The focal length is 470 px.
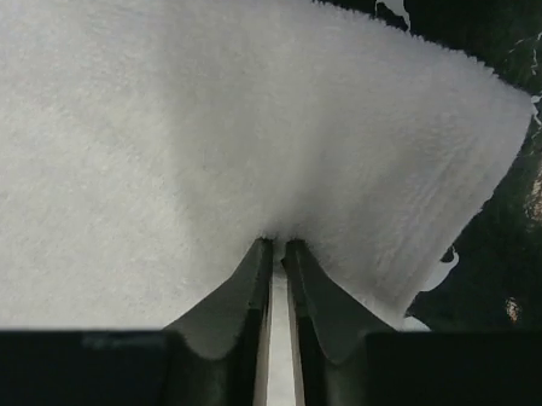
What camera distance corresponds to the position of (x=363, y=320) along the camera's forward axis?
0.085m

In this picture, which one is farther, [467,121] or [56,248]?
[56,248]

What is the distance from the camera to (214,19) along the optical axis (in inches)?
4.67

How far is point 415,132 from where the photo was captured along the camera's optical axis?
12.4cm

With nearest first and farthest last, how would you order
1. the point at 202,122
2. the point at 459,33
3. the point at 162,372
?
the point at 162,372 < the point at 459,33 < the point at 202,122

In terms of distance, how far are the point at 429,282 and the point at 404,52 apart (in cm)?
7.4

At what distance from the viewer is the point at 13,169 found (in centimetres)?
14.7

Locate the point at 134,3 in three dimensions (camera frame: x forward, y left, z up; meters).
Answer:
(0.119, 0.035, 0.051)

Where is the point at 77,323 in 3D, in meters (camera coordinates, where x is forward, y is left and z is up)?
(0.170, 0.068, -0.042)

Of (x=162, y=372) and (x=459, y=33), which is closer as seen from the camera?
(x=162, y=372)

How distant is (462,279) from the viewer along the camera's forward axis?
0.488 feet

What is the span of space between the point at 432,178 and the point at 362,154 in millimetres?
21

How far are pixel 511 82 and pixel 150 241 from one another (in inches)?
4.47

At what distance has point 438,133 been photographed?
0.403 feet

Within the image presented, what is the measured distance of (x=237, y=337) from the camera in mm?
76

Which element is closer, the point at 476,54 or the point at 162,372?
the point at 162,372

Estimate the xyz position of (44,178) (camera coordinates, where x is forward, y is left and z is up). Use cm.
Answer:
(14.7, 7.0, 0.8)

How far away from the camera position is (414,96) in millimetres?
119

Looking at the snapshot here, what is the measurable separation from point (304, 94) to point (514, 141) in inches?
2.25

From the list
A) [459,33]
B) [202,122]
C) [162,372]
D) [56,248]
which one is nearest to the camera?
[162,372]

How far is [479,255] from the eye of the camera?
14.3 cm

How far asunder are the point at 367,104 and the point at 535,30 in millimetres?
43

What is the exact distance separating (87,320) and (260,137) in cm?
9.4
